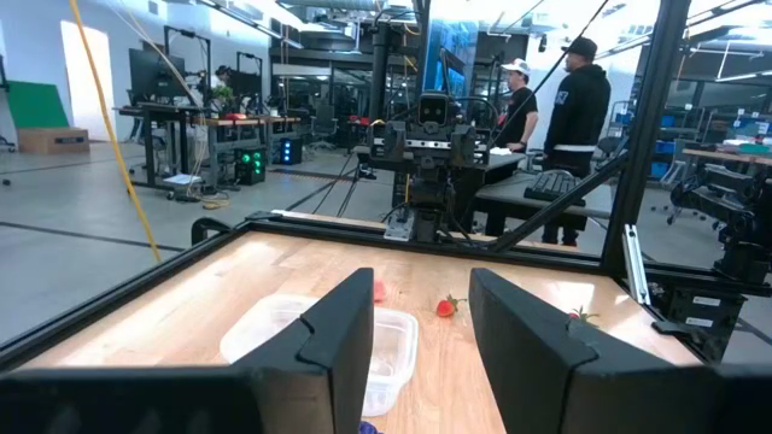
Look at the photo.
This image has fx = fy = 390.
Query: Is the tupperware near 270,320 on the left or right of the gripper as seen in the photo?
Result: Relative to the gripper, the tupperware near 270,320 is on the left.
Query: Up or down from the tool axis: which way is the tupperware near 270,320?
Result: For pointing at the tupperware near 270,320, the required vertical shift in the gripper frame is down.
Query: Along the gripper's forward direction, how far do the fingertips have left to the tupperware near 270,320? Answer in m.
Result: Only counting the approach direction, the tupperware near 270,320 is forward of the fingertip plane by 0.302 meters.
